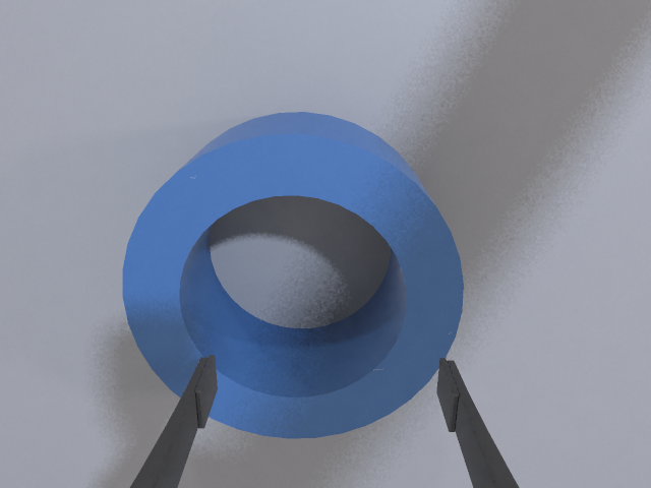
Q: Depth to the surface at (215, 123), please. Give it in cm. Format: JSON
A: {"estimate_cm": 20.1}
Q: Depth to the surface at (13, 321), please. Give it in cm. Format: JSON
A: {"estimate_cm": 23.4}
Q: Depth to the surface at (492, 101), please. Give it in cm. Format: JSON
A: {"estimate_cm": 19.8}
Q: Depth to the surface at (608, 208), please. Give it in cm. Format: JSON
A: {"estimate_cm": 21.3}
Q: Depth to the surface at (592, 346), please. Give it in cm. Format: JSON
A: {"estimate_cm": 23.7}
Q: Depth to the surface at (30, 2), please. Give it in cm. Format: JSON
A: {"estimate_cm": 18.6}
